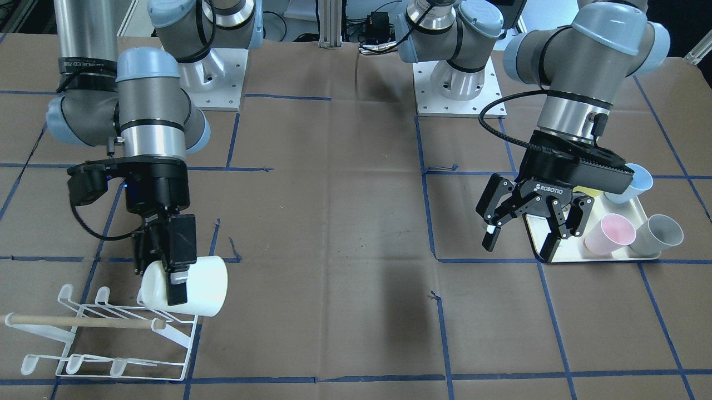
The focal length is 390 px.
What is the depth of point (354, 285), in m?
0.830
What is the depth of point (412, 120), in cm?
107.2
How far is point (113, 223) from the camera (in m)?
0.872
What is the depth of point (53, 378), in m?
0.712
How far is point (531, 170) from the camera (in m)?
0.492
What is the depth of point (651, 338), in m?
0.804
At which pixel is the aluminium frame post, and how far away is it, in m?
(330, 11), 1.090 m
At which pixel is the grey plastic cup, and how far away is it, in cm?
(658, 233), 87.9 cm
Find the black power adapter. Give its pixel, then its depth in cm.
(377, 21), 223.5 cm
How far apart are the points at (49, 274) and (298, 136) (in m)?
0.625
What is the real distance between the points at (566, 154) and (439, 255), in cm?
44.8
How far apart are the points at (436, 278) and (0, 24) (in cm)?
289.2
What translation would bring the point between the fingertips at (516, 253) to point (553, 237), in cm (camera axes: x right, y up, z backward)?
5.0, 2.3, 0.5
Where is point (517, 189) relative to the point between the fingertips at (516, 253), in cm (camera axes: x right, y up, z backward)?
-1.6, 8.9, 4.4
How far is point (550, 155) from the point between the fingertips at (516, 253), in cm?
15.0
